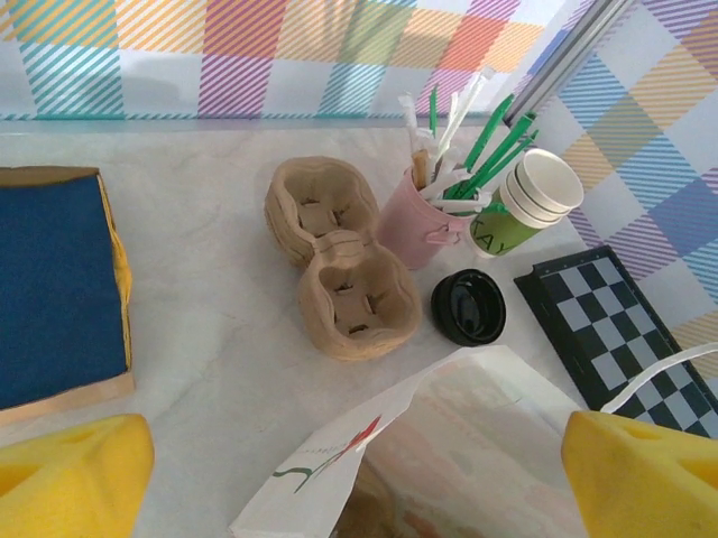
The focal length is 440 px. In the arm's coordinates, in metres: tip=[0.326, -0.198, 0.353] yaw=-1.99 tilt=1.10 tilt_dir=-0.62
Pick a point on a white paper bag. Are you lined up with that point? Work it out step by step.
White paper bag: at (467, 458)
Spot straight below the gripper: (200, 534)
Offset right in the image ≈ 0.148 m
Offset up in the image ≈ 0.037 m
Image right, in the arm's axes = (cos(yaw), sin(yaw)) = (cos(-1.99), sin(-1.99)) = (-0.407, -0.913)
Image up, in the arm's axes = (-sin(yaw), cos(yaw)) = (0.913, -0.407)
Move = offset right · image right + offset up · image up = 0.148 · (-0.407, -0.913) + 0.037 · (0.913, -0.407) = (-0.026, -0.150) m
Goal = tip + move = (0.326, -0.198) + (-0.026, -0.150) = (0.300, -0.348) m
Distance to move = √((-0.026)² + (-0.150)²) = 0.152 m
Lined up (within 0.02 m)? 0.152 ≥ 0.02, so no
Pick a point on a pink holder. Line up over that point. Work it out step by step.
Pink holder: at (415, 229)
Spot straight below the gripper: (200, 534)
Offset right in the image ≈ 0.172 m
Offset up in the image ≈ 0.298 m
Image right, in the arm's axes = (cos(yaw), sin(yaw)) = (cos(-1.99), sin(-1.99)) = (-0.407, -0.913)
Image up, in the arm's axes = (-sin(yaw), cos(yaw)) = (0.913, -0.407)
Move = offset right · image right + offset up · image up = 0.172 · (-0.407, -0.913) + 0.298 · (0.913, -0.407) = (0.202, -0.278) m
Goal = tip + move = (0.326, -0.198) + (0.202, -0.278) = (0.528, -0.476) m
Distance to move = √(0.202² + (-0.278)²) = 0.344 m
Already lined up (within 0.02 m)? 0.344 ≥ 0.02, so no
